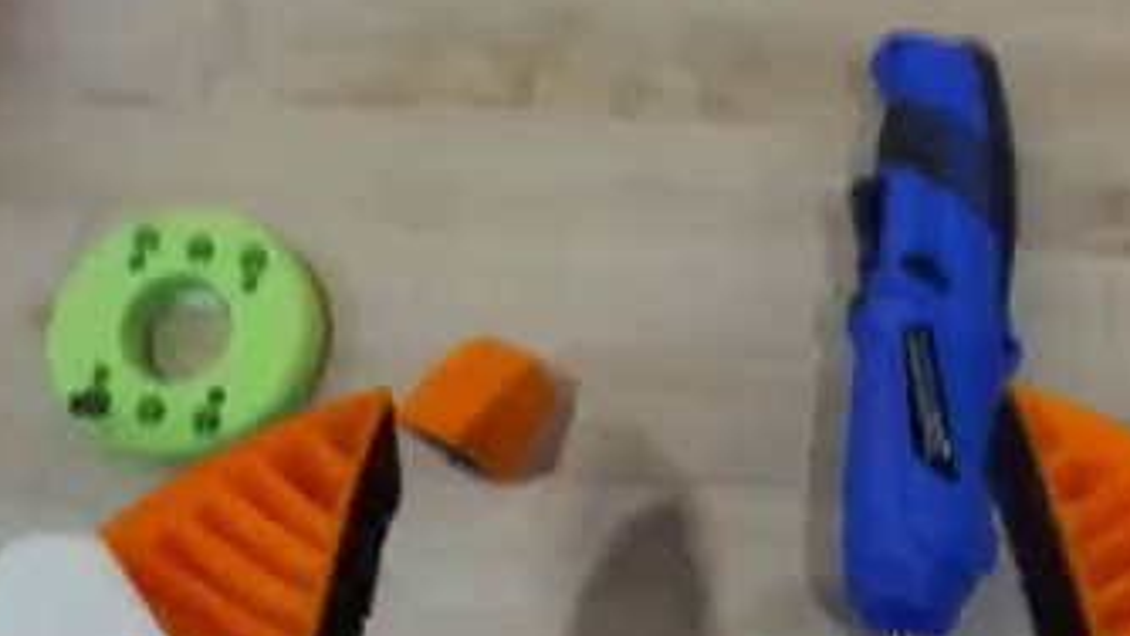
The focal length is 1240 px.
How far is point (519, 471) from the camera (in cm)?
41.7
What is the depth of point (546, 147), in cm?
44.7
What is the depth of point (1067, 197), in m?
0.436
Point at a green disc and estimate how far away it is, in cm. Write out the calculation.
Pixel: (177, 255)
Edges: (57, 394), (305, 270)
Span in the image = √((305 - 57)² + (394 - 270)²) = 277 px
Real span ≈ 9.0 cm
Depth = focal length × real span / span in the image = 1240 × 9.0 / 277 = 40.3 cm
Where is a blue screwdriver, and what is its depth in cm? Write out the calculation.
Pixel: (938, 353)
Edges: (854, 371), (1010, 377)
Span in the image = √((1010 - 854)² + (377 - 371)²) = 156 px
Real span ≈ 5.0 cm
Depth = focal length × real span / span in the image = 1240 × 5.0 / 156 = 39.7 cm
